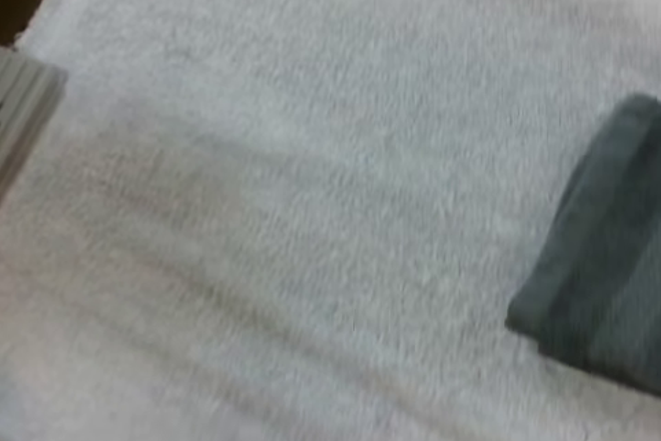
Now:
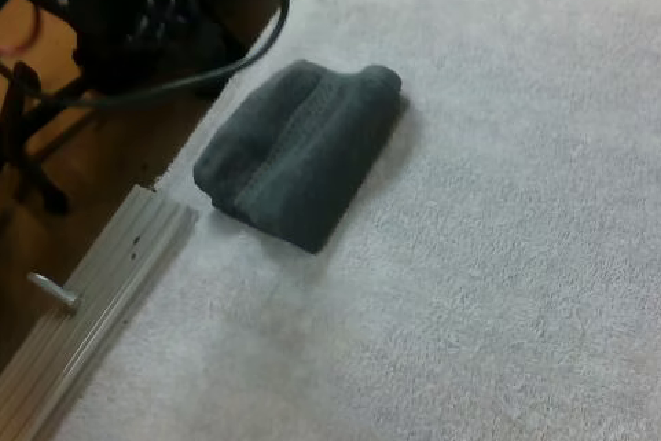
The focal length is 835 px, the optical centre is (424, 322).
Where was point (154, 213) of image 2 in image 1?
[16, 76]
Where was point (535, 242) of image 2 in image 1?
[442, 94]
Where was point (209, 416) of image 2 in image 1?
[97, 298]
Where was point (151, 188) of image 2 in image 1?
[11, 47]
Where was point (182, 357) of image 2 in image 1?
[61, 235]
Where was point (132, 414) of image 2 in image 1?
[12, 299]
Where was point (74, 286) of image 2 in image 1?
out of view
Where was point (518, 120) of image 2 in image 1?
out of view
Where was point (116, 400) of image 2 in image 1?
out of view
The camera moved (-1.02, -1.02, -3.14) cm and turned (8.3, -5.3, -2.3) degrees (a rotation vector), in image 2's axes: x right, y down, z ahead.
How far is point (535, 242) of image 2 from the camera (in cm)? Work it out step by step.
Match in image 1: (442, 94)
Lens distortion: small
Corrected for the turn = (442, 94) rotated by (-8.3, 5.3, 2.3) degrees = (525, 221)
Disparity in y = 221 - 242 = -21 px
Pixels from centre = 221 - 322 = -101 px
Depth = (focal length · move down - pixels from centre · move ahead) / disparity = (835 · (-1.02) - (-101) · (-3.14)) / (-21) = (-851.7 - 317.14) / (-21) = -1168.84 / (-21) = 55.7 cm
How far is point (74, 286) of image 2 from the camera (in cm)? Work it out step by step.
Match in image 1: out of view, so can't triangulate
Estimated depth ≈ 71.3 cm
